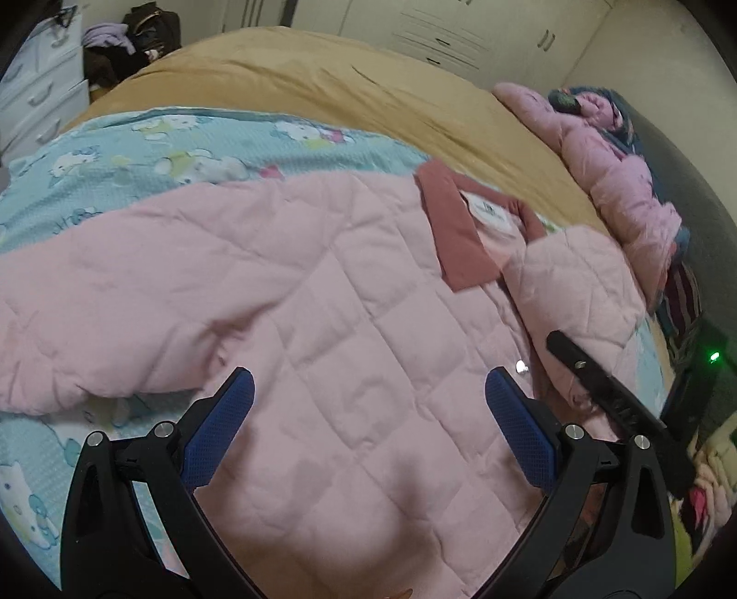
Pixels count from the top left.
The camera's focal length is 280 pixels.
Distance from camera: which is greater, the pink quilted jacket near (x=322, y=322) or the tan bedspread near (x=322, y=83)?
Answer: the tan bedspread
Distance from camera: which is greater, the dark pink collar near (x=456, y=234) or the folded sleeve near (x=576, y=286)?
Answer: the dark pink collar
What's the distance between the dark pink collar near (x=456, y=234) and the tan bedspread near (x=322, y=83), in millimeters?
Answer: 489 millimeters
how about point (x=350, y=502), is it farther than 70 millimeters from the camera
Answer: yes
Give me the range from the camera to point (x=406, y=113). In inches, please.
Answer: 20.3 inches
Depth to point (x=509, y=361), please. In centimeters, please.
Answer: 24.5 centimeters
